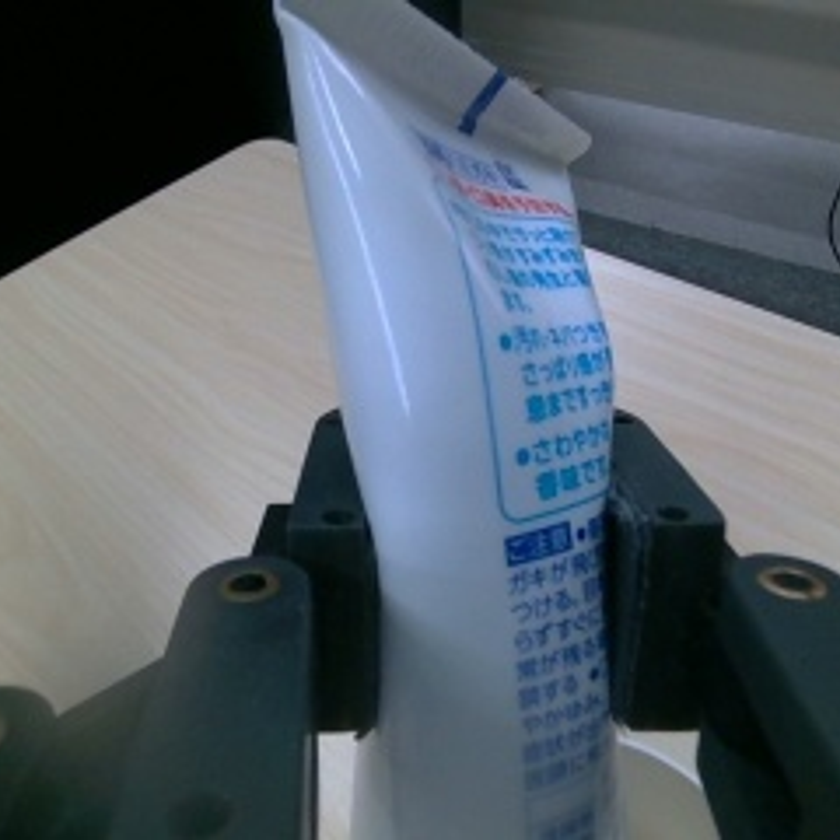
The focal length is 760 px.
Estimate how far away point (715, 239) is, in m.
1.537
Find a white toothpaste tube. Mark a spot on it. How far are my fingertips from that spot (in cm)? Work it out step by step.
Where the fingertips would meet: pixel (464, 463), depth ≈ 11.2 cm
White toothpaste tube: pixel (439, 148), depth ≈ 8.6 cm
Forward = object depth - fingertip depth = 8.6 - 11.2 = -2.6 cm
Right of the fingertips ≈ -0.5 cm
Down from the fingertips ≈ -3.7 cm
Total distance = sqrt(forward^2 + right^2 + down^2) = sqrt((-2.6)^2 + (-0.5)^2 + (-3.7)^2) = 4.5 cm
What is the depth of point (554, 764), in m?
0.083
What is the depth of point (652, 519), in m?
0.079
